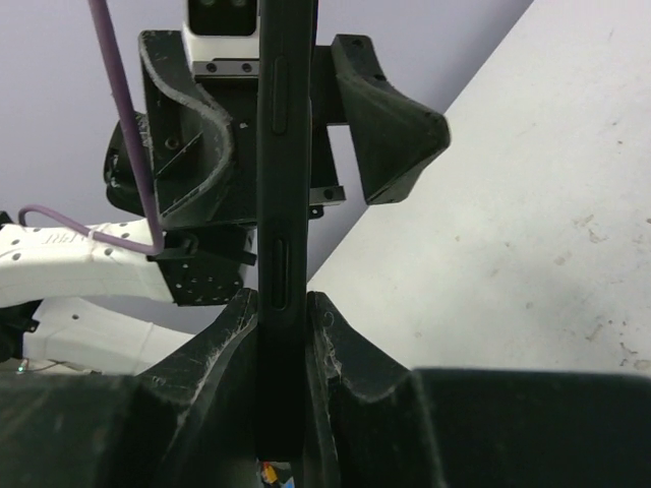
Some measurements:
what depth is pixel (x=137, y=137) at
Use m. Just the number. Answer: 0.266
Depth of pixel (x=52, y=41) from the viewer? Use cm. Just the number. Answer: 57.0
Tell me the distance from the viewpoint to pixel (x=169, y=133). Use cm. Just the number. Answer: 20.9
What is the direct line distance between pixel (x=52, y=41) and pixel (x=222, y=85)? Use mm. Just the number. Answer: 489
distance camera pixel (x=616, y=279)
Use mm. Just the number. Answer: 350
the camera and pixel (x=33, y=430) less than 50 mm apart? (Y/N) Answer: Y
